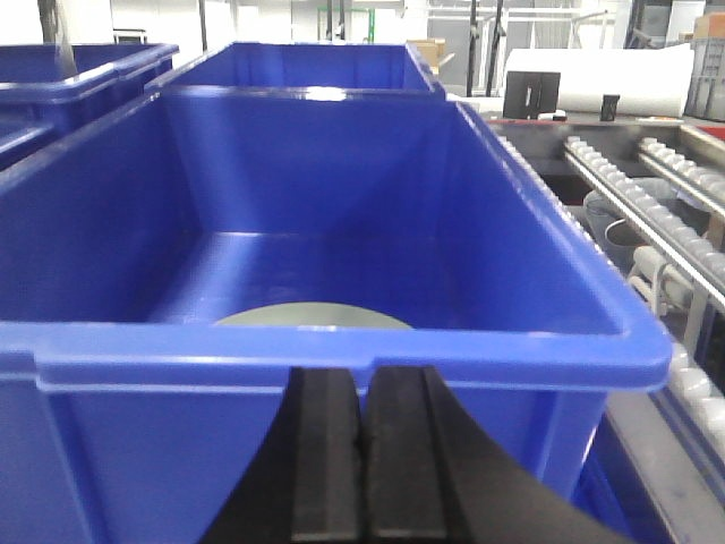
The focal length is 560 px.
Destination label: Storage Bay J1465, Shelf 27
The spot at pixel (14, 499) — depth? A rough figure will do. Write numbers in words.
Twenty-five centimetres
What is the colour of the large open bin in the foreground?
Blue
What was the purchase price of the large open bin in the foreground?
Cannot be determined from the photo
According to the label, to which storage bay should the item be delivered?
Storage Bay J1465
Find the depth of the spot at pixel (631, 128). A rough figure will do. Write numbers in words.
One hundred five centimetres
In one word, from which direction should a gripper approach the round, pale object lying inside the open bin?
Above
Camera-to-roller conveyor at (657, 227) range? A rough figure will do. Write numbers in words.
Seventy-five centimetres
